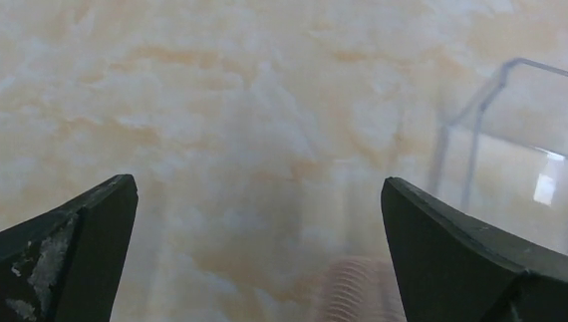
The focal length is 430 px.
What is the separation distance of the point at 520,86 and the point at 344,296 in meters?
0.151

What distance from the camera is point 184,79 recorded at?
23.5cm

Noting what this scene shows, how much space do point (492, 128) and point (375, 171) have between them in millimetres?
69

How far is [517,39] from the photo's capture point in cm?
25.2

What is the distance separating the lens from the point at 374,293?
20.0 cm

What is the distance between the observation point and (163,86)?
0.764 feet

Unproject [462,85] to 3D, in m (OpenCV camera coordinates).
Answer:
(0.098, -0.042, 0.240)

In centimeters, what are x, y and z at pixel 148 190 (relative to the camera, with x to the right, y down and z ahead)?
(-6.8, 1.5, 21.4)

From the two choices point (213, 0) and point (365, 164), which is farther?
point (213, 0)

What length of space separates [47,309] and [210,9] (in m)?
0.203

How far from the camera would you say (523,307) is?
73mm

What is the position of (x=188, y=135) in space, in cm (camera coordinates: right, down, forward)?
(-5.1, -1.4, 22.4)

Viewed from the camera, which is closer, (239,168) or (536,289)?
(536,289)

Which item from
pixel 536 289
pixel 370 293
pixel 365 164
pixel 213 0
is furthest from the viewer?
pixel 213 0

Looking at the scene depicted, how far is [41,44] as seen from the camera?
0.239 m

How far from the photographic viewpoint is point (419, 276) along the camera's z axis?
0.388 ft

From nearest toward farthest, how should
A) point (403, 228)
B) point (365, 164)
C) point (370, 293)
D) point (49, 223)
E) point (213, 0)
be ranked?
point (49, 223), point (403, 228), point (370, 293), point (365, 164), point (213, 0)

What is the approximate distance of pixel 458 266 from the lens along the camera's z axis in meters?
0.096

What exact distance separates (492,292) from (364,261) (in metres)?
0.127

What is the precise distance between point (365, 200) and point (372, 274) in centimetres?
3.5

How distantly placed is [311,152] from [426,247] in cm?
11.7

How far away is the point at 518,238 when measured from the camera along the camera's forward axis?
97mm
